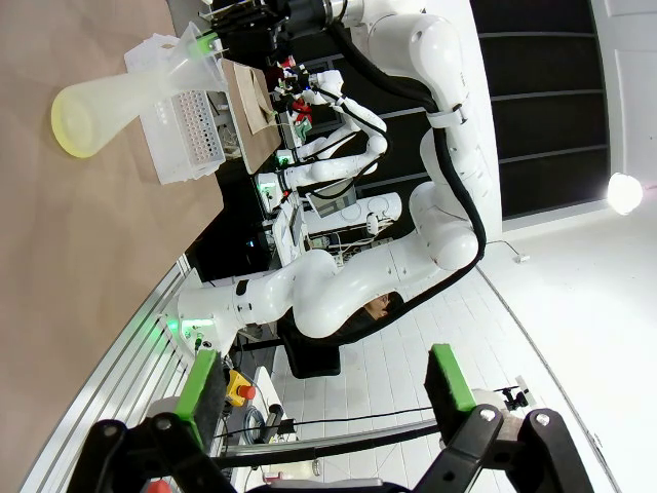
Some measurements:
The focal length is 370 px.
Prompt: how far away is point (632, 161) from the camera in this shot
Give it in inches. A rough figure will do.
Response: Point (632, 161) sits about 150 inches away.

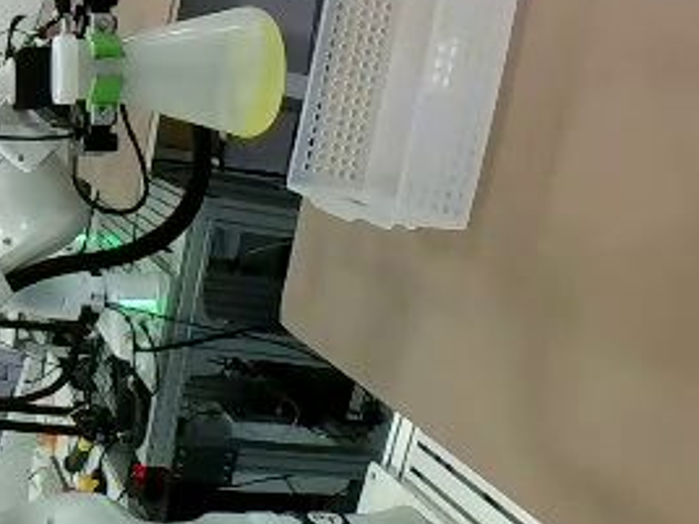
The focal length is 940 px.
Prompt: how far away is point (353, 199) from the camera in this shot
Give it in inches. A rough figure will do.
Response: Point (353, 199) sits about 31 inches away.

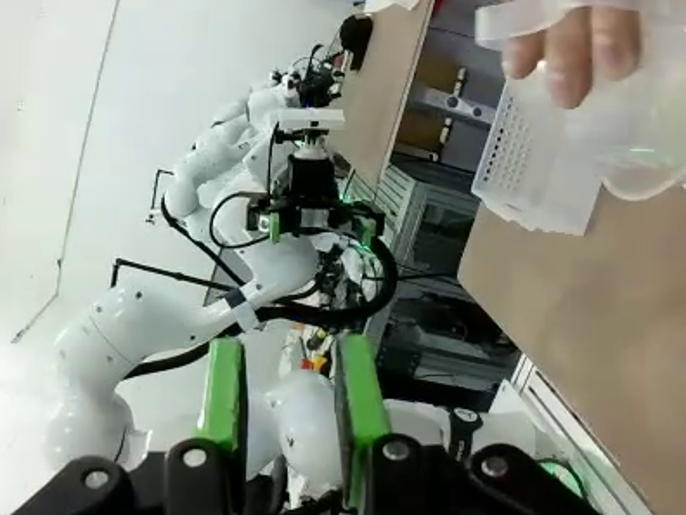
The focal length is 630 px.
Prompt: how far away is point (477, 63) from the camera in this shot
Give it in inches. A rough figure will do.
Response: Point (477, 63) sits about 138 inches away.

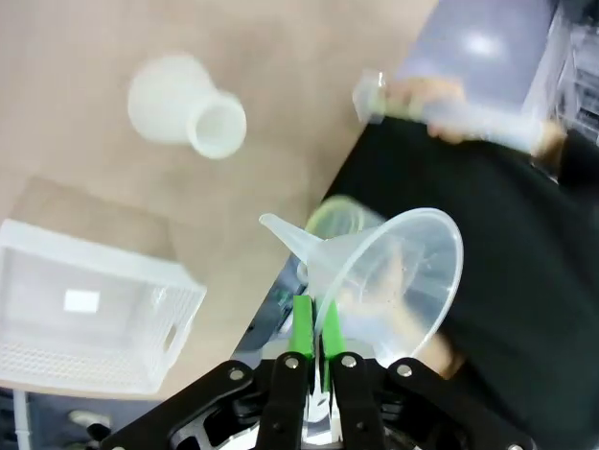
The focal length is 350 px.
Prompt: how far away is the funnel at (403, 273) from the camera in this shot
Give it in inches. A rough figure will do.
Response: The funnel at (403, 273) sits about 7 inches away.

